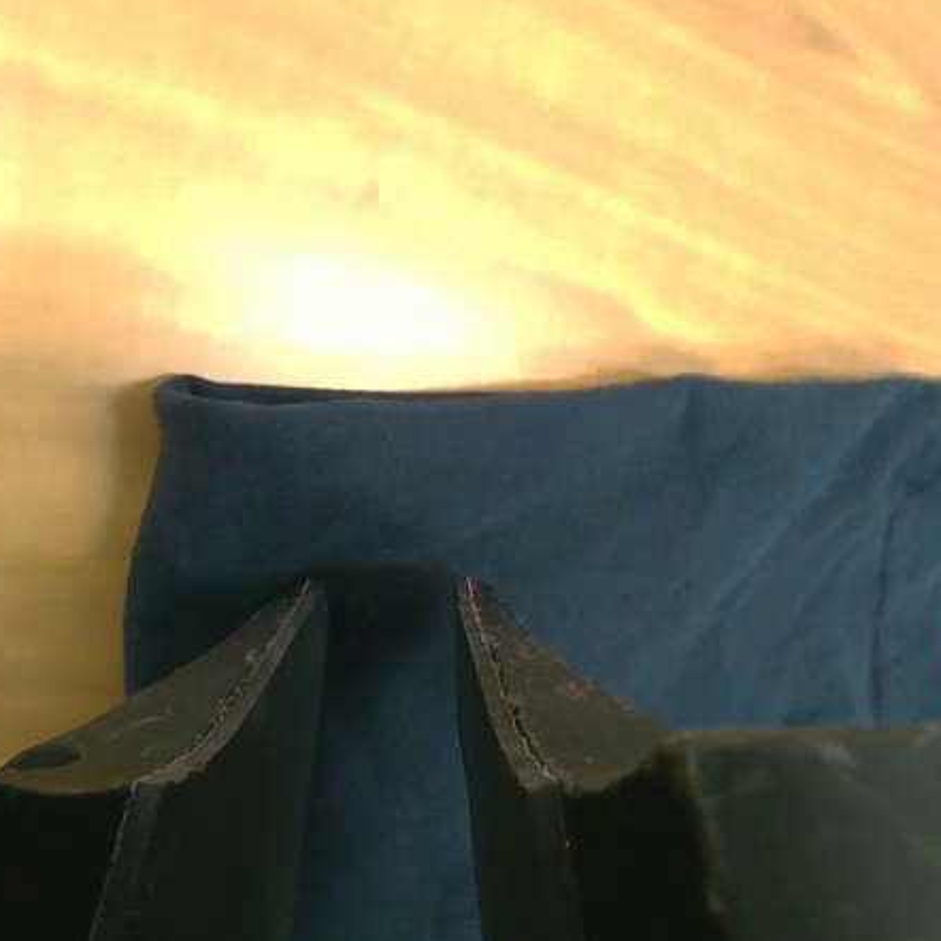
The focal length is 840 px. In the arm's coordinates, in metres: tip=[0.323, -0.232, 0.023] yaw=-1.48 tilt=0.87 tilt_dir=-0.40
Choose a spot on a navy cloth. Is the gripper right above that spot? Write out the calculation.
Navy cloth: pixel (746, 554)
Going straight down, the gripper lands at: (368, 585)
Gap right in the picture ≈ 0.102 m
Gap up in the picture ≈ -0.005 m, ignoring height (the point only appears above the landing spot because of the viewpoint)
Picture right, in the arm's axes = (cos(yaw), sin(yaw)) = (cos(-1.48), sin(-1.48)) = (0.091, -0.996)
Picture up, in the arm's axes = (-sin(yaw), cos(yaw)) = (0.996, 0.091)
Move = gap right × picture right + gap up × picture up = 0.102 × (0.091, -0.996) + (-0.005) × (0.996, 0.091) = (0.004, -0.102) m
Target = tip + move = (0.323, -0.232) + (0.004, -0.102) = (0.327, -0.334) m
Distance to move = √(0.004² + (-0.102)²) = 0.102 m
Lined up (within 0.02 m)? 0.102 ≥ 0.02, so no
